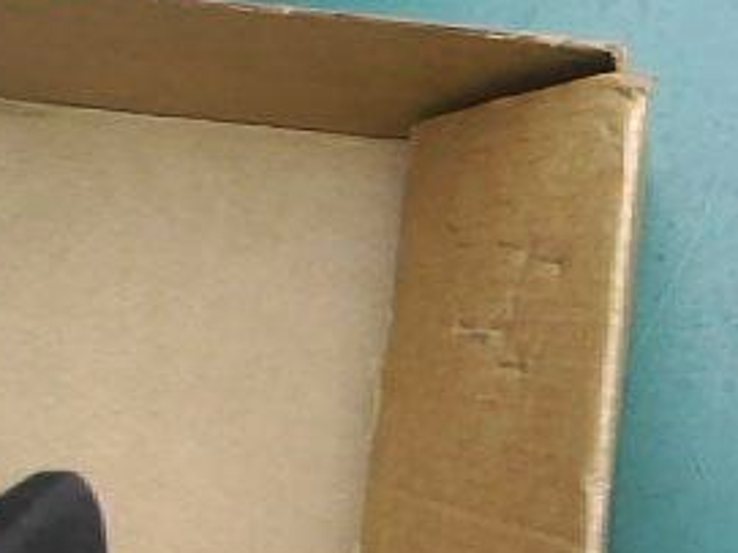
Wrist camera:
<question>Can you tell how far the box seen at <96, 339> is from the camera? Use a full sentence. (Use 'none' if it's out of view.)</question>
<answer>The estimated depth of the box seen at <96, 339> from the camera is 38.3cm.</answer>
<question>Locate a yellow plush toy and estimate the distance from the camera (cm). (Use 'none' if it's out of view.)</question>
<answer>none</answer>
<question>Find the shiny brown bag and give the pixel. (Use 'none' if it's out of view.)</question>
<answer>none</answer>
